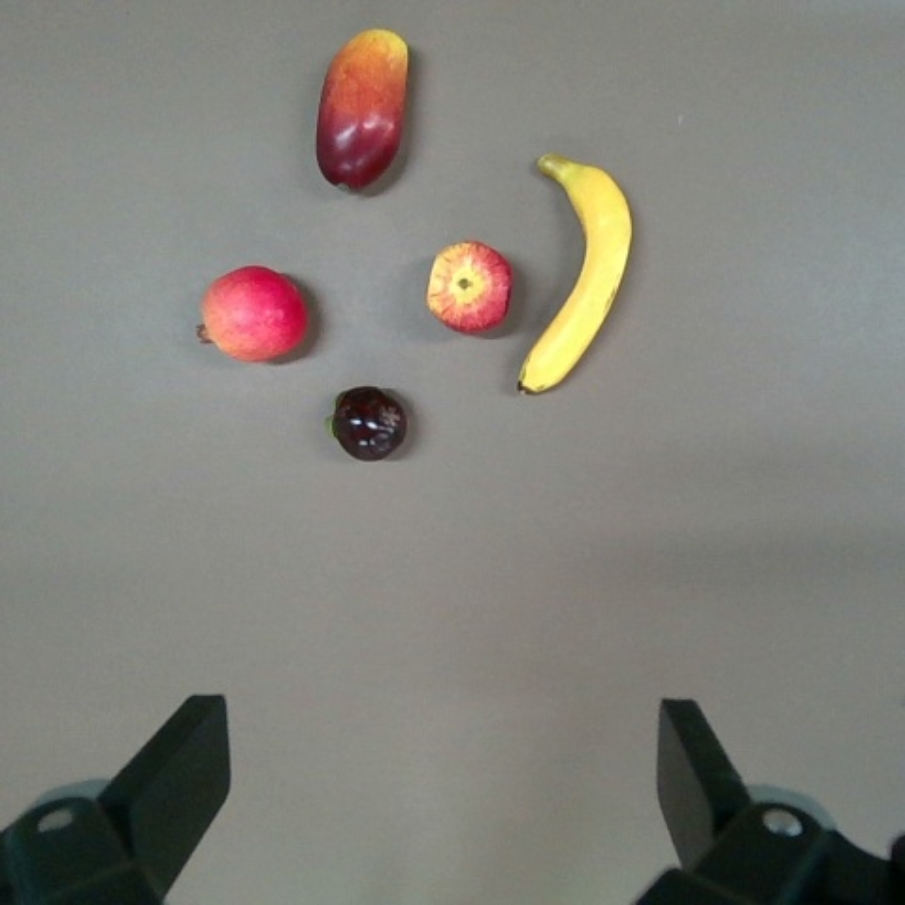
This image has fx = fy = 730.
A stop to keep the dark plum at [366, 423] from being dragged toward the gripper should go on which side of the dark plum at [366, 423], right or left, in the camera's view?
Right
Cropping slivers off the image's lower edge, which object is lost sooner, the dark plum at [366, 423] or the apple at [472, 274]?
The dark plum
